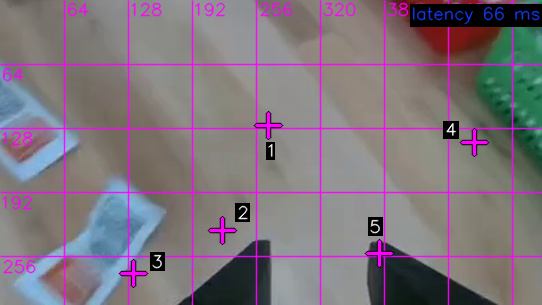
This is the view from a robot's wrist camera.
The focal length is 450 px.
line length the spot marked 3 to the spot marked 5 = 130 mm
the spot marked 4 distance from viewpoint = 275 mm
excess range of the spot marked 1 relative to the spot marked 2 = 35 mm
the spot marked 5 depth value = 98 mm
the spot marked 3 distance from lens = 193 mm
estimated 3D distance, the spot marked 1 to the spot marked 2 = 66 mm
